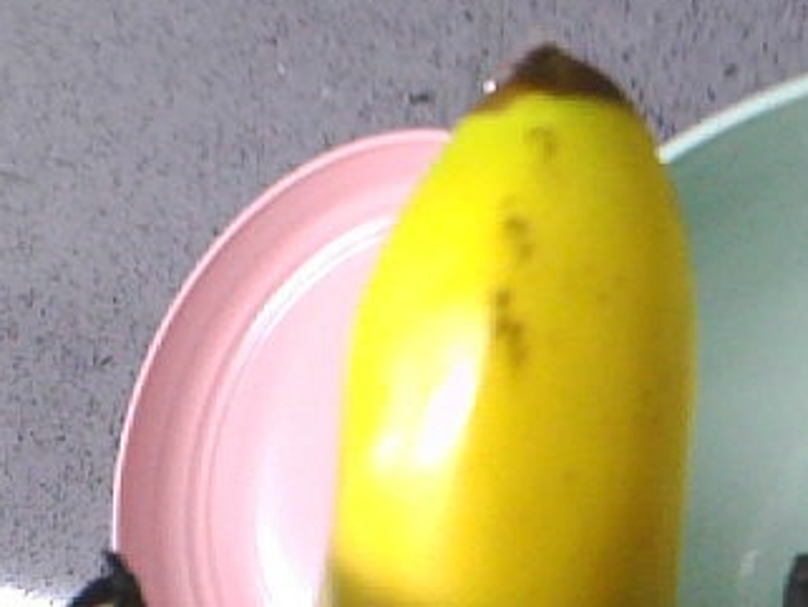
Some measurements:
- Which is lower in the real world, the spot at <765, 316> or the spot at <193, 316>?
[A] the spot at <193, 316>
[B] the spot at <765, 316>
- [A] the spot at <193, 316>
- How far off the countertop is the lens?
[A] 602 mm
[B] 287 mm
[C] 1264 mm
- [B] 287 mm
